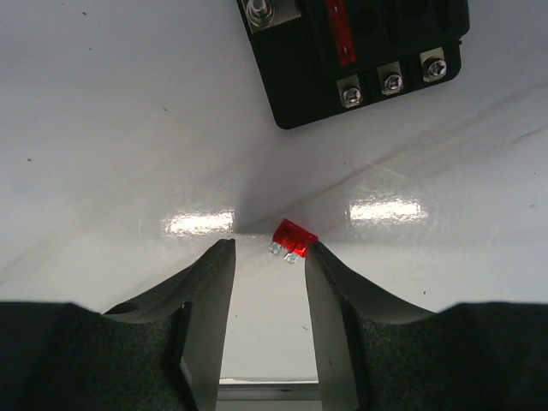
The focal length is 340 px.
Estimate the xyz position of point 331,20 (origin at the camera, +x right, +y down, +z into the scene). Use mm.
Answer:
(16, -55, 99)

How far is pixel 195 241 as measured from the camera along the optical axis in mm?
164

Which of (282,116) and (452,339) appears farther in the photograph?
(282,116)

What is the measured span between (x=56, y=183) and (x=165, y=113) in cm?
6.6

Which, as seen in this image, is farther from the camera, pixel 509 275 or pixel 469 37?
pixel 509 275

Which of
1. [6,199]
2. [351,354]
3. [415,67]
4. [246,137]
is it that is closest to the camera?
[351,354]

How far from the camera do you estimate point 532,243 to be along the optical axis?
15.1 centimetres

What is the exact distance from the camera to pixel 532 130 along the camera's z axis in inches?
5.16

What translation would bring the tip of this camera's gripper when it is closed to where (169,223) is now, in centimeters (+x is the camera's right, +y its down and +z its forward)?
(-4.6, -1.0, 1.2)

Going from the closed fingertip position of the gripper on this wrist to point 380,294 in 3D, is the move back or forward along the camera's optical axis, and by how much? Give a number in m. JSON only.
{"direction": "back", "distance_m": 0.062}

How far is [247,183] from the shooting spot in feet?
0.491

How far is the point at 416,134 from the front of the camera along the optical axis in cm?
13.5

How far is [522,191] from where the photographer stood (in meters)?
0.141

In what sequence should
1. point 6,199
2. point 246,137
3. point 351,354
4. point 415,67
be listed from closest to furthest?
point 351,354 → point 415,67 → point 246,137 → point 6,199

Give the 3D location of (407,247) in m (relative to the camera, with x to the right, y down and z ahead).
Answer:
(0.061, 0.019, 0.156)

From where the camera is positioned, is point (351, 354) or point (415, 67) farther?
point (415, 67)

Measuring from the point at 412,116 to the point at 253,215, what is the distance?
0.260 feet

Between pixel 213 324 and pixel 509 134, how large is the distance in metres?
0.133

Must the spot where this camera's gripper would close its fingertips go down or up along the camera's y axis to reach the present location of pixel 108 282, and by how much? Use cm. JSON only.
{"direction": "down", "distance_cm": 2.2}

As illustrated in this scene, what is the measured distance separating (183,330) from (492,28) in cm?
14.0

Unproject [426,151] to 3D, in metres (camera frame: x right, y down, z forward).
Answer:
(0.062, -0.023, 0.138)

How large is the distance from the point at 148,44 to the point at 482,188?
148 millimetres

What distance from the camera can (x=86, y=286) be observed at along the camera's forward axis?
181 millimetres

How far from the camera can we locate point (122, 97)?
13.8cm

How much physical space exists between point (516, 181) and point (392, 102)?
0.064 meters

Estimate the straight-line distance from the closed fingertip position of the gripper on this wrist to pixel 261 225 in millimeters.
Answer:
13

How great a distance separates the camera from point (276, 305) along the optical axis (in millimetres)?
176
